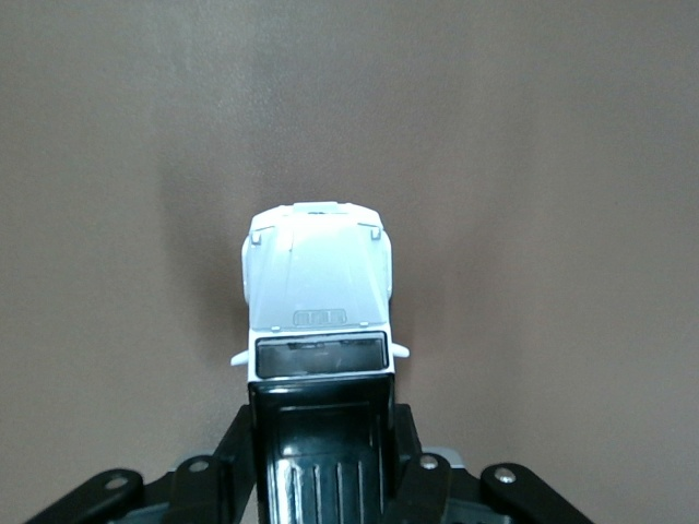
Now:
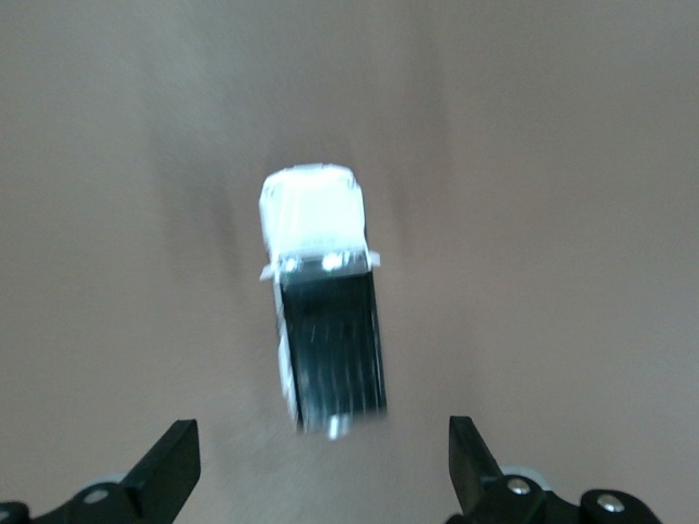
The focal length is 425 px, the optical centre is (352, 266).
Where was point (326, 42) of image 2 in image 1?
[428, 320]
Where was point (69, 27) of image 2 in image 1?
[111, 282]
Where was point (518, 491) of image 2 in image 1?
on the gripper
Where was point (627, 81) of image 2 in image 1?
out of view
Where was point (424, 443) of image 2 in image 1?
out of view
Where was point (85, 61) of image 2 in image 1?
[124, 323]
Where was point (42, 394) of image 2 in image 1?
out of view
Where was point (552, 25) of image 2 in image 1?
out of view
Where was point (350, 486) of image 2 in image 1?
out of view
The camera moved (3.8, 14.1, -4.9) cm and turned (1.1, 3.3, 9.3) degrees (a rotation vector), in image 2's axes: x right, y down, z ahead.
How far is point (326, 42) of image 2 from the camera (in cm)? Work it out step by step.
Same point in image 1: (428, 320)
Lens distortion: small
With the camera's turn undone = (428, 320) rotated by (-1.1, -3.3, -9.3) degrees = (412, 317)
Disparity in y = 317 - 42 = 275 px
Pixels from centre = 317 - 266 = 51 px
Depth = (focal length * move down - pixels from centre * move ahead) / disparity = (425 * 14.1 - 51 * (-4.9)) / 275 = (5992.5 - (-249.9)) / 275 = 6242.4 / 275 = 22.7 cm
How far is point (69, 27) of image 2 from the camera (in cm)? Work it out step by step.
Same point in image 1: (111, 282)
Lens distortion: small
With the camera's turn undone = (111, 282) rotated by (-1.1, -3.3, -9.3) degrees = (84, 333)
Disparity in y = 333 - 27 = 306 px
Pixels from centre = 333 - 266 = 67 px
Depth = (focal length * move down - pixels from centre * move ahead) / disparity = (425 * 14.1 - 67 * (-4.9)) / 306 = (5992.5 - (-328.3)) / 306 = 6320.8 / 306 = 20.7 cm
